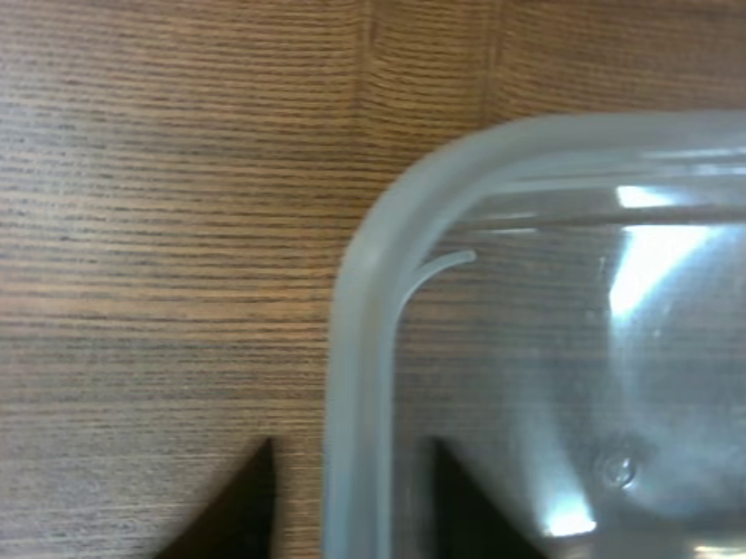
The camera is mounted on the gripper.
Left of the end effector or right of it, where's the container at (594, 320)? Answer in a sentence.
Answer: That's right.
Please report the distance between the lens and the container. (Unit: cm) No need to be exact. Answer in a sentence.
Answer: The depth is 15 cm.
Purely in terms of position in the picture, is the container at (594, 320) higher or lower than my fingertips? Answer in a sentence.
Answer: The container at (594, 320) is higher in the picture.
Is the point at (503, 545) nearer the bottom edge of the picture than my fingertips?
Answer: Yes.
